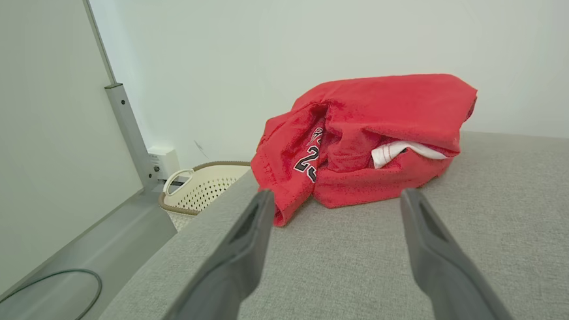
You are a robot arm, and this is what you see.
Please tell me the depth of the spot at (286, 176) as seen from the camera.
30.6 cm
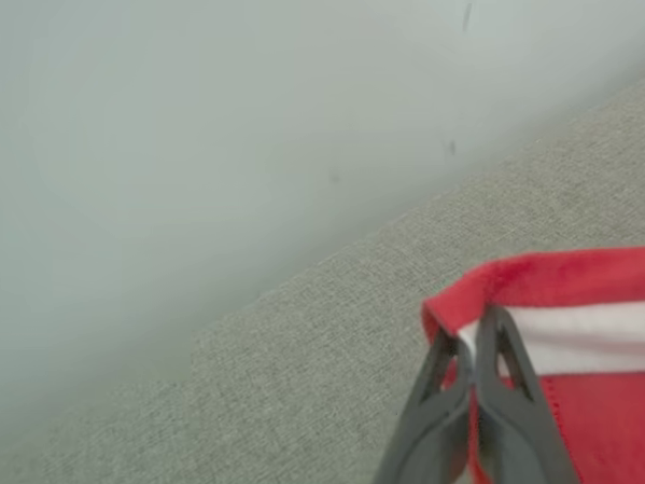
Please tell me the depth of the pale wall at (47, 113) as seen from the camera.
26.1 cm
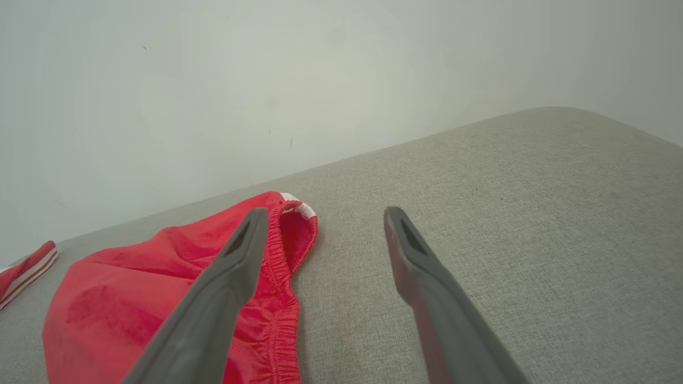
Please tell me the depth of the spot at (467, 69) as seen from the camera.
51.6 cm
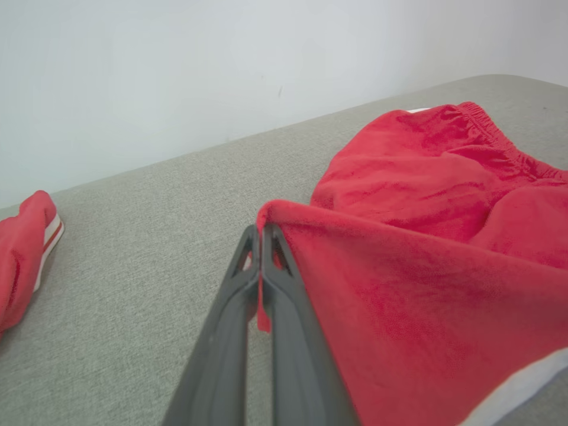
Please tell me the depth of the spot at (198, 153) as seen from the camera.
35.3 cm
